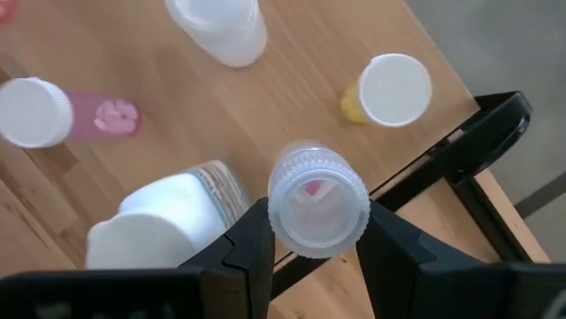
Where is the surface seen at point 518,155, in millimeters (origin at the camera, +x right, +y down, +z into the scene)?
(927, -20, 1145)

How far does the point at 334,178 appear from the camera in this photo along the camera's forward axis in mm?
84

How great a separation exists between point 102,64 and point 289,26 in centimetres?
11.1

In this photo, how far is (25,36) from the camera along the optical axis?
164 mm

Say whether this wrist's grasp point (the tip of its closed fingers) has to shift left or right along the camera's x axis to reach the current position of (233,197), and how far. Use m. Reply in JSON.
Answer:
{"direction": "left", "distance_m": 0.037}

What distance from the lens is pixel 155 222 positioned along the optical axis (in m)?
0.089

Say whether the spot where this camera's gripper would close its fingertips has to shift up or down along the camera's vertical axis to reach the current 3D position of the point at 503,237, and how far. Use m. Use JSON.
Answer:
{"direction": "down", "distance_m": 0.065}

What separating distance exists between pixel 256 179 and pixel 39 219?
0.322 m

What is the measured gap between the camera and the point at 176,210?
0.312 feet

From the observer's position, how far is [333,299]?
347 mm

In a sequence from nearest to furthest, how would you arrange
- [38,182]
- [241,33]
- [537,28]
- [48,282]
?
[48,282] → [241,33] → [38,182] → [537,28]

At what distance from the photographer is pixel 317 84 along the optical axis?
0.540 feet

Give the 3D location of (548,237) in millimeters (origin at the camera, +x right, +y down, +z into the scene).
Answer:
(995, 292, 1088)

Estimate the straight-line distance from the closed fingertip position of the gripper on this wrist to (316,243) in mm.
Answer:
25

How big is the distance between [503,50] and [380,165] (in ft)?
4.241

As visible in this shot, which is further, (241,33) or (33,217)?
(33,217)

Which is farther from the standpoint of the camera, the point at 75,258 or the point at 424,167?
the point at 75,258

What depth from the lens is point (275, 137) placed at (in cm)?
16.9

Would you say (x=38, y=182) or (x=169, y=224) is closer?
(x=169, y=224)

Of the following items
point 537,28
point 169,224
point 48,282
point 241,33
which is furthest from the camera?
point 537,28

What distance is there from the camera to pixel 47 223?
33.3 cm

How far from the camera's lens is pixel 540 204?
1.126 metres

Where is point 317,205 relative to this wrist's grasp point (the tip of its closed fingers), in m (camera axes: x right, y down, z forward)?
(-0.002, -0.005, -0.021)

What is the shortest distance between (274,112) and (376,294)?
4.45 inches

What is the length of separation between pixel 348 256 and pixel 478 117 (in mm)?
238

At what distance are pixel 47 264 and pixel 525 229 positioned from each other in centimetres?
55.7

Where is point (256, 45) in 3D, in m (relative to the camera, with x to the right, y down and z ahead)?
(-0.016, -0.057, 0.141)
